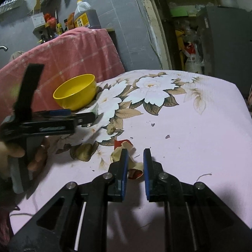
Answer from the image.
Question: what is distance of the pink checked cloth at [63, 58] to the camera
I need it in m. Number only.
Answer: 0.313

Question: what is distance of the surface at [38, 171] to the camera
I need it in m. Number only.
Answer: 0.170

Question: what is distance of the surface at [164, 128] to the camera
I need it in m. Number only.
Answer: 0.151

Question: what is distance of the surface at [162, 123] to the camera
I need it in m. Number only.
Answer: 0.159

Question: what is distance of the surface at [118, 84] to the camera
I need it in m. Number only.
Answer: 0.301

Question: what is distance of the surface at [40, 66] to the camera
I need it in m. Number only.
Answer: 0.115

